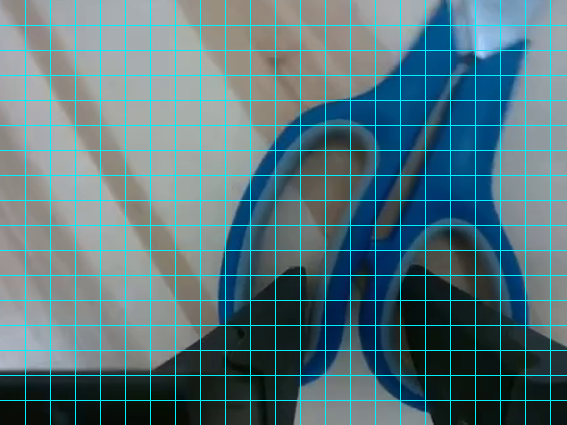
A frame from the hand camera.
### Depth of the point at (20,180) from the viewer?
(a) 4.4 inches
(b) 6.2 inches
a

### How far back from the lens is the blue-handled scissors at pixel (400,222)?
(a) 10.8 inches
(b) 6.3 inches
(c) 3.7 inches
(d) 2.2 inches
c

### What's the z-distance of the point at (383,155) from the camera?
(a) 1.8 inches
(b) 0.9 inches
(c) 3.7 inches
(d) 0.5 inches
c

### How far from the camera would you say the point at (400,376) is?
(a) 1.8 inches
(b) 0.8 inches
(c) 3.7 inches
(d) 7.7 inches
c

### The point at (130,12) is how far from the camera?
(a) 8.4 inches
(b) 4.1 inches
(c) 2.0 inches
b

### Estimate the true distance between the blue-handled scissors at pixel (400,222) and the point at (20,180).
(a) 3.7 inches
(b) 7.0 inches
a

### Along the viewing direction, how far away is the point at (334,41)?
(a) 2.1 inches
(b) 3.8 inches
b

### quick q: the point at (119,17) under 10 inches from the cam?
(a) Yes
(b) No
a

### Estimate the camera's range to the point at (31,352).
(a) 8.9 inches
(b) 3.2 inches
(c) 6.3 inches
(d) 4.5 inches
d

